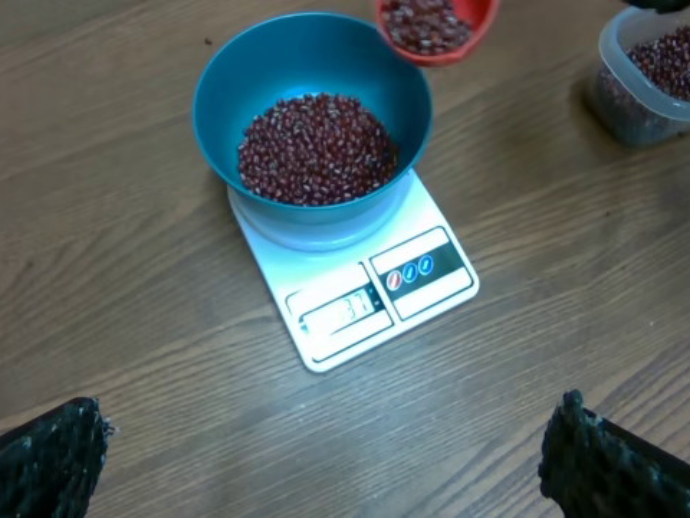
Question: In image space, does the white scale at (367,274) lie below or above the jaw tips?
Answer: above

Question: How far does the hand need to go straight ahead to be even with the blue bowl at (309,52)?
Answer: 34.1 cm

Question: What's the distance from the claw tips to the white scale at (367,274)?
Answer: 27.4 cm

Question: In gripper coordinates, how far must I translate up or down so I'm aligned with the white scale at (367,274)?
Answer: 9.9 cm down

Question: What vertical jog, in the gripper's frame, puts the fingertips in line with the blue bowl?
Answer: 5.7 cm up

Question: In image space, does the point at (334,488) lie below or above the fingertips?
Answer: below

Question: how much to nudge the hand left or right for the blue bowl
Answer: 1.8 cm left

